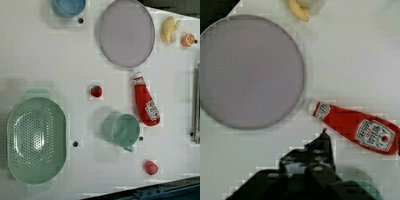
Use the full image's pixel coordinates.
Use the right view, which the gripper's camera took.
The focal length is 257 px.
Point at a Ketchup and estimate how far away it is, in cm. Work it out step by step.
Pixel: (357, 128)
Endpoints: (352, 141), (362, 112)
Size in pixels = √((362 - 352)² + (141 - 112)²) = 31 px
Actual size ≈ 6.4 cm
Depth = focal length × actual size / size in pixels = 257 × 6.4 / 31 = 53.1 cm
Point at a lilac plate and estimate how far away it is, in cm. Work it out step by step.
Pixel: (246, 71)
Endpoints: (247, 15), (247, 128)
Size in pixels = 128 - 15 = 113 px
Actual size ≈ 24.0 cm
Depth = focal length × actual size / size in pixels = 257 × 24.0 / 113 = 54.6 cm
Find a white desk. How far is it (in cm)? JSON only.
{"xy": [386, 63], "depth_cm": 56.8}
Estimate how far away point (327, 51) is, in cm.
56.5
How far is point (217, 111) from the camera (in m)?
0.546
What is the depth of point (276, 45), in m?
0.549
